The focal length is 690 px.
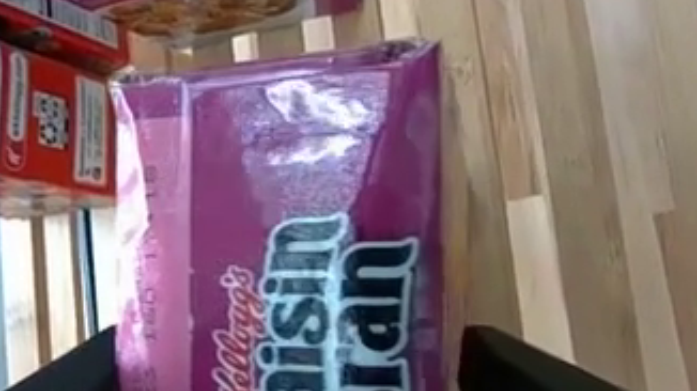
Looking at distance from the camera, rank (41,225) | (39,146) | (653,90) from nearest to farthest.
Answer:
(653,90), (39,146), (41,225)

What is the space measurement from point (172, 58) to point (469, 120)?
111 mm

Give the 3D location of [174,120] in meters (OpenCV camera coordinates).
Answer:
(-0.022, -0.009, 0.085)

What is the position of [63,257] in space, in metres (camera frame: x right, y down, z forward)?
(-0.112, 0.024, 0.259)

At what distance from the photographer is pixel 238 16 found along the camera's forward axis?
8.39 inches

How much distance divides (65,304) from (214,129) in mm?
203

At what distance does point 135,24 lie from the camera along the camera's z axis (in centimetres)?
21.5

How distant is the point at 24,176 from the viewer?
20.4 cm

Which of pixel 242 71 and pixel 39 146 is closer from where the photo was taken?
pixel 242 71

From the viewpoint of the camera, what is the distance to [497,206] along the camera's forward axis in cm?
19.4

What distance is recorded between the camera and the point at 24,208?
0.246 meters

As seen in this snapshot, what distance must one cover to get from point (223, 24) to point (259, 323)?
0.518 feet

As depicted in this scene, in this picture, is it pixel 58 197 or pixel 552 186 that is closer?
pixel 552 186

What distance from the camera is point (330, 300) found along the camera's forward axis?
78mm

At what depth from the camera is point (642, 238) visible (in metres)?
0.179

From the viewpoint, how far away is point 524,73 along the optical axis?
0.195 metres

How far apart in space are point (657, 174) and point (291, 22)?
112mm

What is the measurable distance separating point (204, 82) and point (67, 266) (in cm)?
20.0

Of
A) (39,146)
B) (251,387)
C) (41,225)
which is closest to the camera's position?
(251,387)

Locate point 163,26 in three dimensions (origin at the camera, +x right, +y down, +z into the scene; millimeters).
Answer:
(-59, -54, 218)

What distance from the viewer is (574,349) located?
18.2 centimetres

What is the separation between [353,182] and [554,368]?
0.037m
